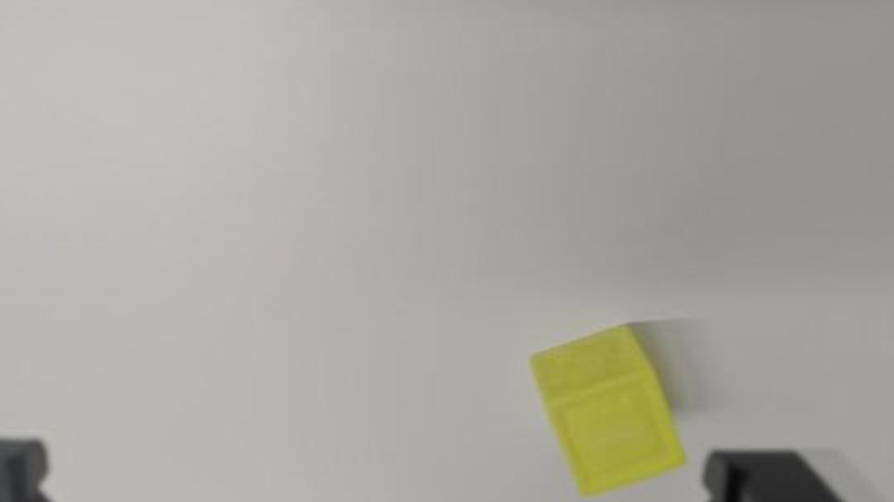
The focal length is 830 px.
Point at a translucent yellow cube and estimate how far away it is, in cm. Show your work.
Location: (596, 381)
Edge pixels: (582, 339), (633, 481)
Apparent size = sqrt((633 - 582)^2 + (481 - 339)^2) = 151 px
Actual size: about 7.4 cm
Distance = focal length * actual size / apparent size = 830 * 7.4 / 151 = 40.7 cm
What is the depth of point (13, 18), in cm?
40.6
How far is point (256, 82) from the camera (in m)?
0.41
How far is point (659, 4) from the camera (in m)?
0.39
